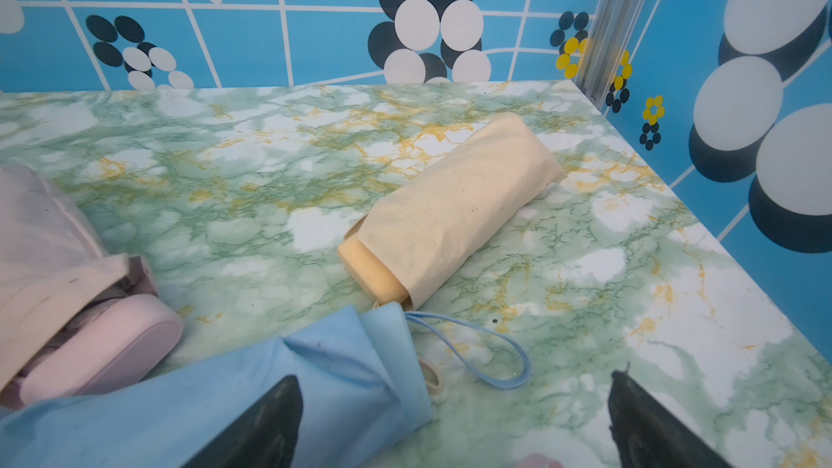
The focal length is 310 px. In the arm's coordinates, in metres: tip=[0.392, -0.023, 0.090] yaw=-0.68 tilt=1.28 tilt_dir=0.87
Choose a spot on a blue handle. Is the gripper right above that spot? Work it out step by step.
Blue handle: at (415, 316)
Spot straight below the gripper: (436, 456)
Offset right in the image ≈ -0.015 m
Offset up in the image ≈ 0.063 m
Image right, in the arm's axes = (cos(yaw), sin(yaw)) = (cos(-0.68), sin(-0.68)) = (0.778, -0.629)
Image up, in the arm's axes = (-sin(yaw), cos(yaw)) = (0.629, 0.778)
Move = offset right × image right + offset up × image up = -0.015 × (0.778, -0.629) + 0.063 × (0.629, 0.778) = (0.028, 0.058) m
Goal = tip + move = (0.392, -0.023) + (0.028, 0.058) = (0.420, 0.035) m
Distance to move = √(0.028² + 0.058²) = 0.064 m
Lined up (within 0.02 m)? 0.064 ≥ 0.02, so no
